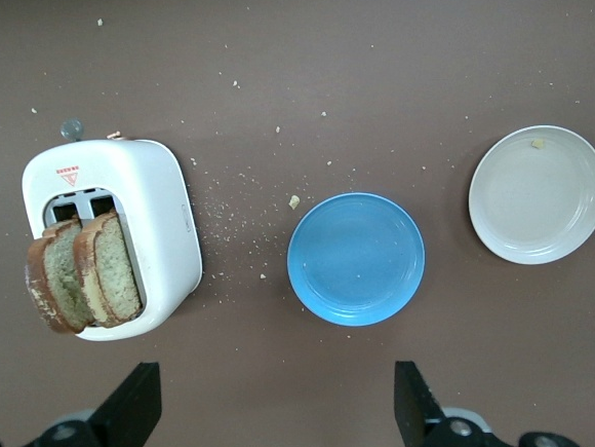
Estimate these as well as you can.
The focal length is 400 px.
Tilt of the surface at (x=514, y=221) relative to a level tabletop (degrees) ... 6 deg
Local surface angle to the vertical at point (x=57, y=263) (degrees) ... 2 deg
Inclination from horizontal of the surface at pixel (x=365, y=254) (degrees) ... 1 deg
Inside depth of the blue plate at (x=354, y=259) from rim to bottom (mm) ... 17 millimetres
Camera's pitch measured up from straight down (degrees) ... 10 deg
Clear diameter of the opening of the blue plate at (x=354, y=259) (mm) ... 186 millimetres
